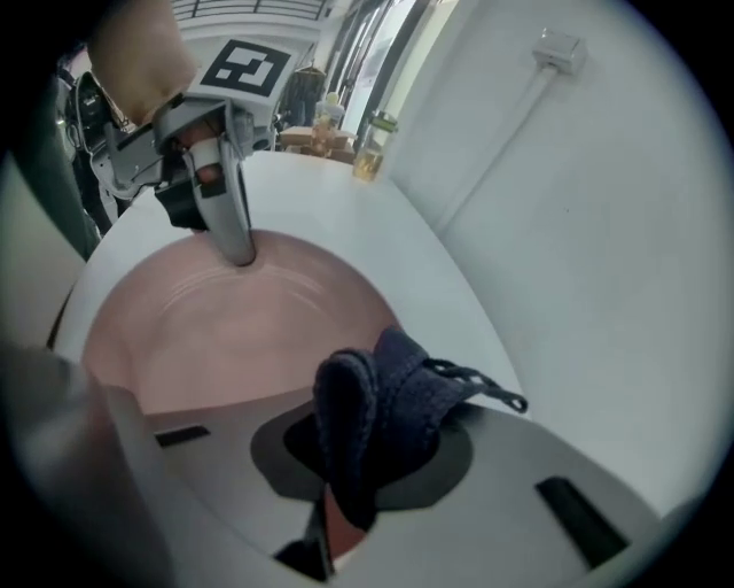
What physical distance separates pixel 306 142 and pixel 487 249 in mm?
672

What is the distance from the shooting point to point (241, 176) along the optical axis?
0.416 feet

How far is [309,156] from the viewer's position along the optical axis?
41.3 centimetres

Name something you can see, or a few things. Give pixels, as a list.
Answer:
- bunched dark blue cloth (380, 395)

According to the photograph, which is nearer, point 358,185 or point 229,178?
point 229,178

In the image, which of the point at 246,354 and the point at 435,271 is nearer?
the point at 246,354

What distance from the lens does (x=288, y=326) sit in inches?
5.67

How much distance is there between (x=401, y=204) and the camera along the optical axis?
401 mm

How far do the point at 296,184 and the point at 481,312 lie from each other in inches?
16.77

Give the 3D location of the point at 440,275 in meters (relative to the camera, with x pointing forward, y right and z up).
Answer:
(0.282, 0.122, 0.034)

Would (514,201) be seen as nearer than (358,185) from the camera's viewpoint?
Yes

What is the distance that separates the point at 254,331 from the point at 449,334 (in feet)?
0.722

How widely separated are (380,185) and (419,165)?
12.6 cm

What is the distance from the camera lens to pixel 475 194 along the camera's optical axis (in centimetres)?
30.2

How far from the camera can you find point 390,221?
1.077 ft

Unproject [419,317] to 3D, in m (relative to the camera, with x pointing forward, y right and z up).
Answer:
(0.212, 0.062, -0.028)

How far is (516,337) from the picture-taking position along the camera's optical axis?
0.863 ft

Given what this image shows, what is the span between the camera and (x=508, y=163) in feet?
0.739
